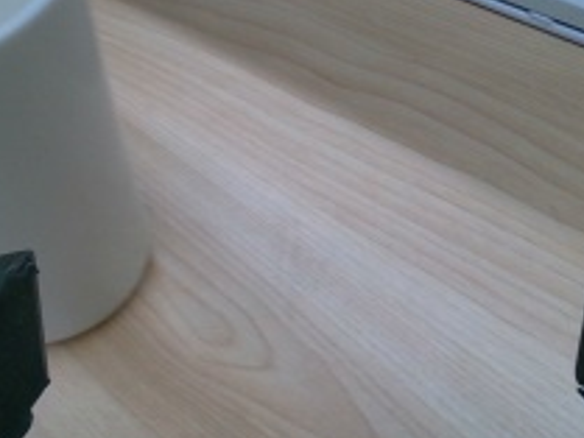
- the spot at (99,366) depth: 18 centimetres
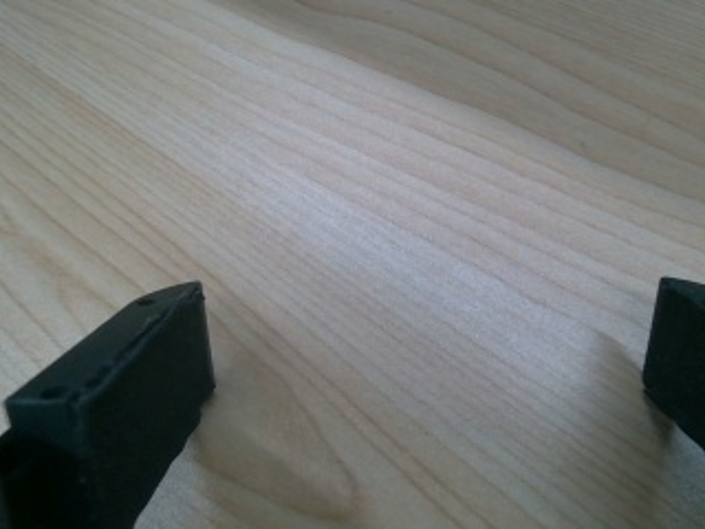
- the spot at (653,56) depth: 14 centimetres
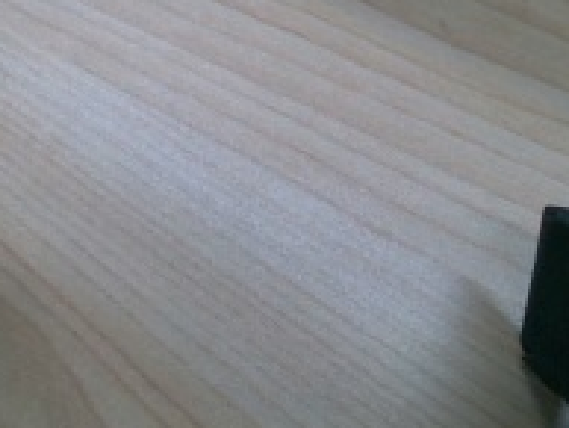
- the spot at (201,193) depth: 11 centimetres
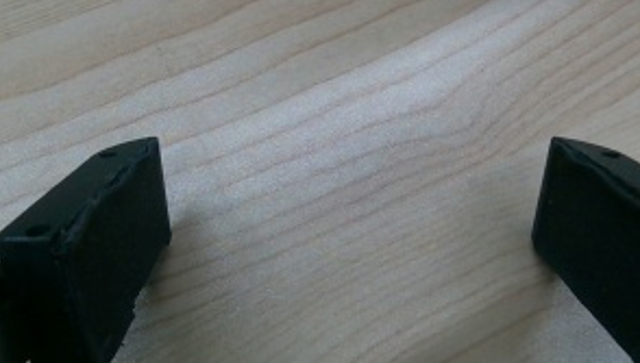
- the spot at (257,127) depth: 11 centimetres
